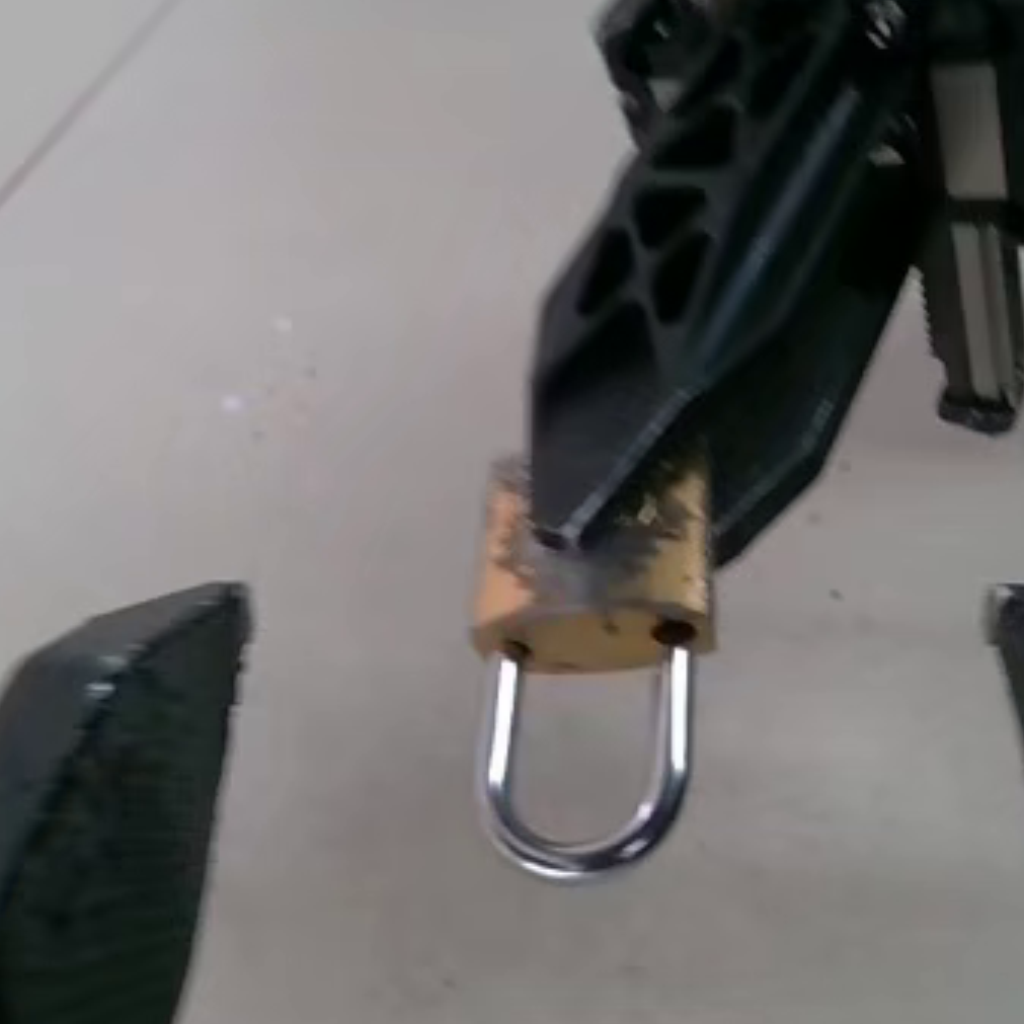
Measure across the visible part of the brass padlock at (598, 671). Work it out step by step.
Physical span ~ 1.9 cm
Opposite edges: (492, 668), (692, 675)
Span in pixels = sqrt((692 - 492)**2 + (675 - 668)**2) = 200 px
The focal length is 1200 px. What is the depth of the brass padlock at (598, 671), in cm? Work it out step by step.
Depth = focal length * physical span / span in pixels = 1200 * 1.9 / 200 = 11.4 cm
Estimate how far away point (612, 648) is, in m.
0.112
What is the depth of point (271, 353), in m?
0.301
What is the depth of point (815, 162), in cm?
12.1
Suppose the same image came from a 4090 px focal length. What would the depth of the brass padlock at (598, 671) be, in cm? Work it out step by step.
Depth = focal length * physical span / span in pixels = 4090 * 1.9 / 200 = 38.9 cm
